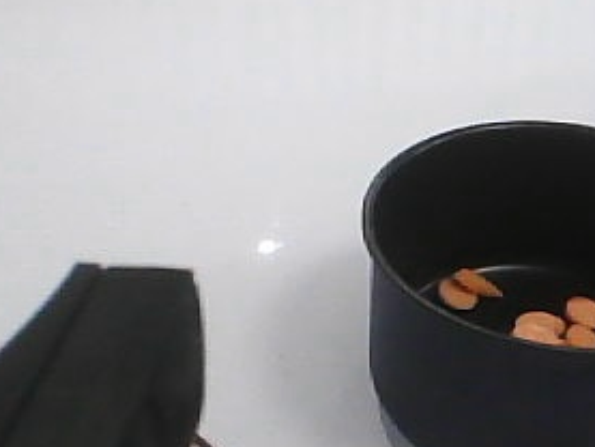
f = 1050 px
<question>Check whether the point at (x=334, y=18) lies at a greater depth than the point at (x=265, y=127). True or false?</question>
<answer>true</answer>
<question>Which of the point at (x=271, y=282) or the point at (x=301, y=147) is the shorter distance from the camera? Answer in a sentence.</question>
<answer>In this photo, of the point at (x=271, y=282) and the point at (x=301, y=147), the one closer to the camera is the point at (x=271, y=282).</answer>
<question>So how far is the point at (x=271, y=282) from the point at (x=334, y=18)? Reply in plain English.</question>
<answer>Straight-line distance, the point at (x=271, y=282) to the point at (x=334, y=18): 13.3 in.</answer>
